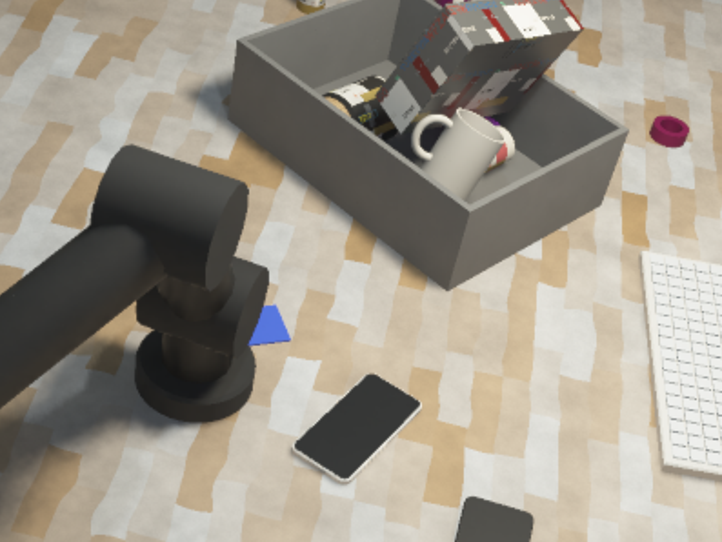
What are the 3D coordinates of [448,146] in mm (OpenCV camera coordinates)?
(104, -147, 1575)

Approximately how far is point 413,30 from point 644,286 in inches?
19.99

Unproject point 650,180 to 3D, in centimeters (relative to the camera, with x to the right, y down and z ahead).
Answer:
(39.0, -12.0, 178.5)

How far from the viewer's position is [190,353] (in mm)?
1287

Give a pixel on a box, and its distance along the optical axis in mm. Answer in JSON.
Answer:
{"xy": [479, 57], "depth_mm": 1511}

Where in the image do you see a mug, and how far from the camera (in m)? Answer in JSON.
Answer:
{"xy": [459, 150], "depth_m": 1.568}

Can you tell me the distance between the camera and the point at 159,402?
1.308 meters

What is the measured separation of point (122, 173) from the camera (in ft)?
3.462

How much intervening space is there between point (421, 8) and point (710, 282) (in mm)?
547

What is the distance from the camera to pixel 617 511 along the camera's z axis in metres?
1.324

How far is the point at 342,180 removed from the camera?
1604mm

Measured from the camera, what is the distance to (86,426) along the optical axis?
4.239 ft

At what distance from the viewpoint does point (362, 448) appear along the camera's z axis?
4.333 ft

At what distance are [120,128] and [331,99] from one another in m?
0.271

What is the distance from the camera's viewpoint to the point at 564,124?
1706 millimetres
